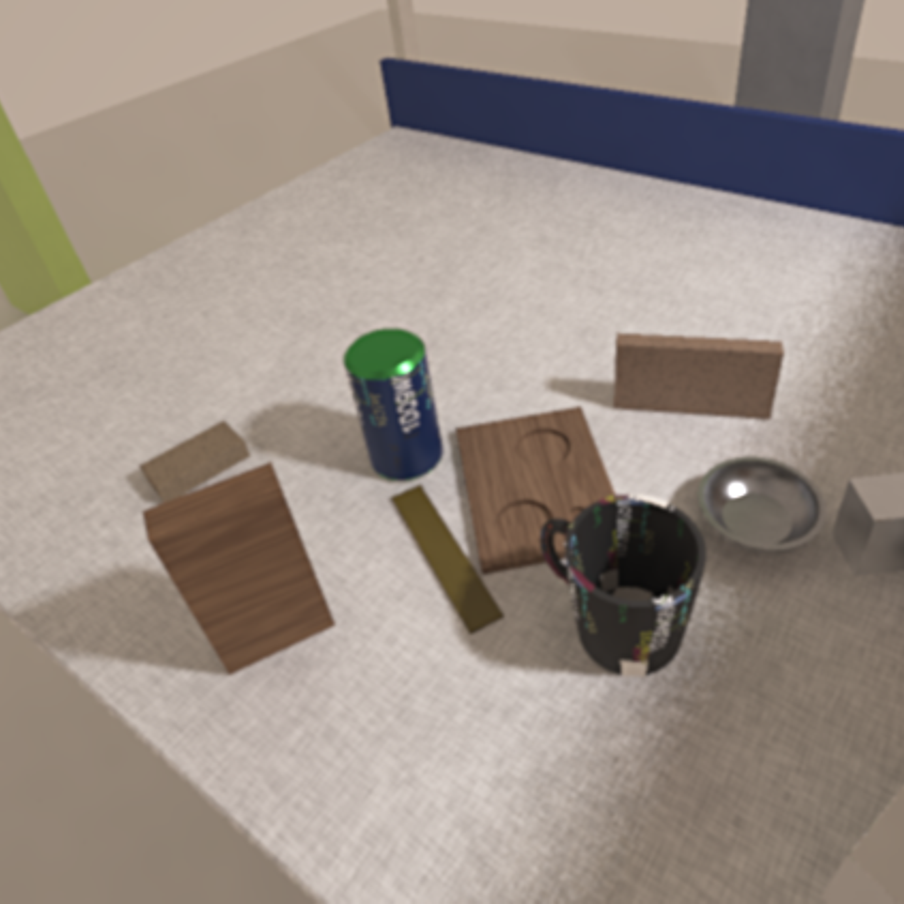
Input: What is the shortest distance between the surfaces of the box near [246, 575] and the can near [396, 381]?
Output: approx. 0.122 metres
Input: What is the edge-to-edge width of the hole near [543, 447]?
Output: approx. 0.048 metres
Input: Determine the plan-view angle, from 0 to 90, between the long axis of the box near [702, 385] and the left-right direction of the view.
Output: approx. 14 deg
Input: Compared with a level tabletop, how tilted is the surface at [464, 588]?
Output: approx. 0 deg
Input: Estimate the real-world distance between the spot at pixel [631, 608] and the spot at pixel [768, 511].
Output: approx. 0.204 metres
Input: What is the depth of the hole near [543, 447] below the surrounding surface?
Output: approx. 0.005 metres
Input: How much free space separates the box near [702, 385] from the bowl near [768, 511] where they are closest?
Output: approx. 0.076 metres
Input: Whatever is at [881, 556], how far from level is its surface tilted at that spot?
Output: approx. 90 deg
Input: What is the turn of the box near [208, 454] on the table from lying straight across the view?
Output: approx. 39 deg
